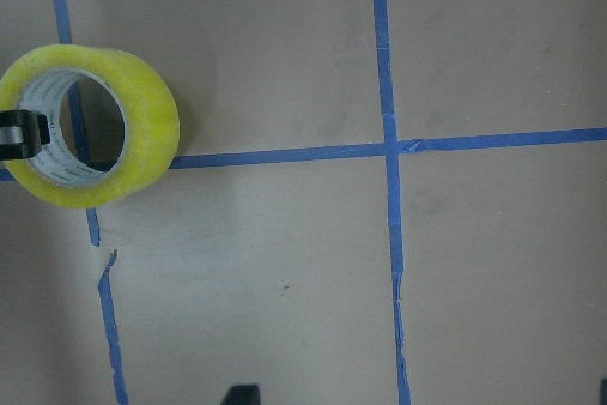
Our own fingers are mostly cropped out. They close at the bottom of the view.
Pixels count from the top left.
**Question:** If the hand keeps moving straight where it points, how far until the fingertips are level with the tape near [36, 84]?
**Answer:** Approximately 8.9in.

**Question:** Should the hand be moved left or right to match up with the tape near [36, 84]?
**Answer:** Going by the photo, left.

